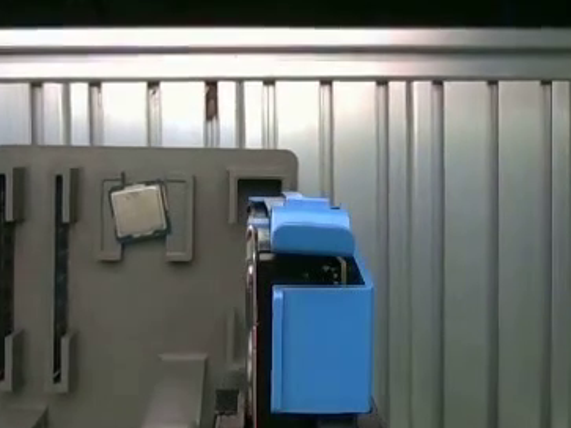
the grey holder near x=115, y=328 range from camera: 17 inches
Distance (the grey holder near x=115, y=328, the disk near x=320, y=328): 13 inches
the chip near x=136, y=210 depth estimate: 16 inches
the spot at pixel x=438, y=295 camera depth: 18 inches
camera-nearest of the spot at pixel x=290, y=52 and the disk near x=320, y=328: the disk near x=320, y=328
the spot at pixel x=282, y=354 distance to camera: 5 inches
more remote of the spot at pixel x=337, y=257 and the spot at pixel x=513, y=293: the spot at pixel x=513, y=293
